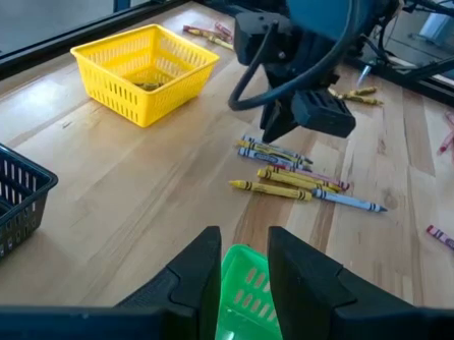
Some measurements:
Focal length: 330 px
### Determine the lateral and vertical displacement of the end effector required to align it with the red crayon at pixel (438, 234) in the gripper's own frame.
Aligning the claw with the red crayon at pixel (438, 234) in the gripper's frame takes 0.239 m to the right and 0.123 m down.

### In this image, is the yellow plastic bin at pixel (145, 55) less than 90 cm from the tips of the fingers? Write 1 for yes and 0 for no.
1

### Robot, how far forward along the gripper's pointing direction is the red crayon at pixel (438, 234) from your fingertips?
About 0.234 m.

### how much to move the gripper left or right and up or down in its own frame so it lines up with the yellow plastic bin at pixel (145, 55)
Shift 0.114 m to the left and 0.070 m up.

